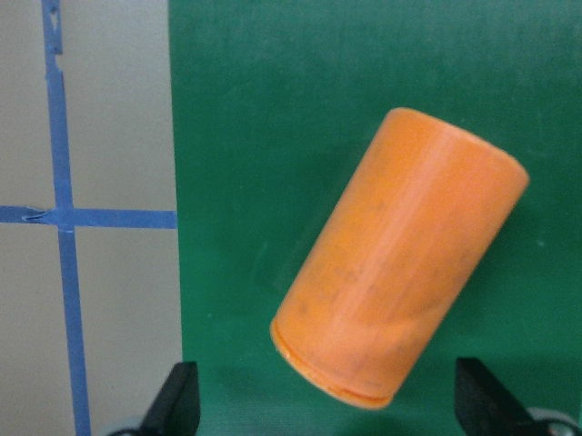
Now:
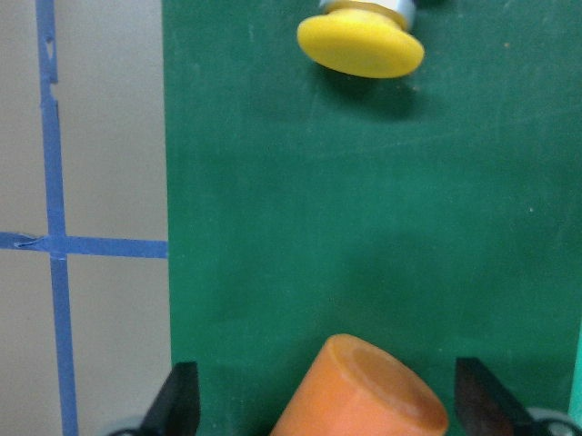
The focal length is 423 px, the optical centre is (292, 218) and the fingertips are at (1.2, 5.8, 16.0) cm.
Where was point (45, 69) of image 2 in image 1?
[50, 40]
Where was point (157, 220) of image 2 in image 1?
[166, 189]
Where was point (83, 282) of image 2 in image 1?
[91, 255]
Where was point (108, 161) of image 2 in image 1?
[115, 131]
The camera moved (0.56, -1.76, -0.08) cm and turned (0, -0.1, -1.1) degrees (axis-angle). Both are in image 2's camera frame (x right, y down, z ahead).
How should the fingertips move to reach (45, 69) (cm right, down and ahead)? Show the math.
Same point in image 1: (50, 40)
Lens distortion: small
With the camera's turn undone = (50, 40) rotated by (0, 0.1, 1.1) degrees = (54, 36)
Parallax in y = 36 - 69 = -33 px
Pixels from centre = 36 - 218 = -182 px
Depth = (focal length · move down - pixels from centre · move ahead) / parallax = (423 · (-1.76) - (-182) · (-0.08)) / (-33) = (-744.48 - 14.56) / (-33) = -759.04 / (-33) = 23.0 cm
Right of the camera = (x - centre x) · depth / focal length = (45 - 292) · 23.0 / 423 = -13.4 cm
Down from the camera = (y - centre y) · depth / focal length = (69 - 218) · 23.0 / 423 = -8.1 cm
Offset = (right, down, depth) - fingertips = (-13.4, -8.1, 23.0) - (1.2, 5.8, 16.0) = (-14.6, -13.9, 7.0) cm
Would the fingertips close on that exact spot? no
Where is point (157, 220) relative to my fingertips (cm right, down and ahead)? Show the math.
Same point in image 1: (166, 189)
Lens distortion: small
With the camera's turn undone = (166, 189) rotated by (0, 0.1, 1.1) degrees = (167, 187)
Parallax in y = 187 - 220 = -33 px
Pixels from centre = 187 - 218 = -31 px
Depth = (focal length · move down - pixels from centre · move ahead) / parallax = (423 · (-1.76) - (-31) · (-0.08)) / (-33) = (-744.48 - 2.48) / (-33) = -746.96 / (-33) = 22.6 cm
Right of the camera = (x - centre x) · depth / focal length = (157 - 292) · 22.6 / 423 = -7.2 cm
Down from the camera = (y - centre y) · depth / focal length = (220 - 218) · 22.6 / 423 = 0.1 cm
Offset = (right, down, depth) - fingertips = (-7.2, 0.1, 22.6) - (1.2, 5.8, 16.0) = (-8.4, -5.7, 6.6) cm
Would the fingertips close on that exact spot? no
